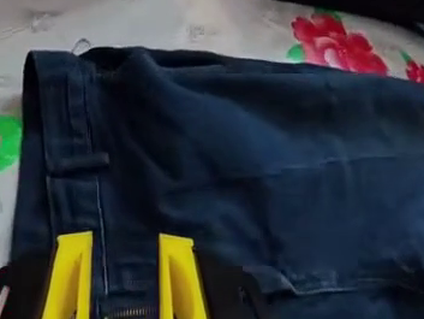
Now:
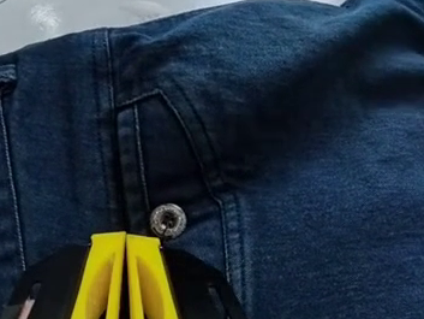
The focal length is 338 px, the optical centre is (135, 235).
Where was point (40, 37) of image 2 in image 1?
hidden
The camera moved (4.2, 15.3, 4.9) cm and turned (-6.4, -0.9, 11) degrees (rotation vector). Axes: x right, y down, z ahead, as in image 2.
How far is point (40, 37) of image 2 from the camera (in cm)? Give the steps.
In image 1: hidden, so can't triangulate
Depth ≈ 21.6 cm
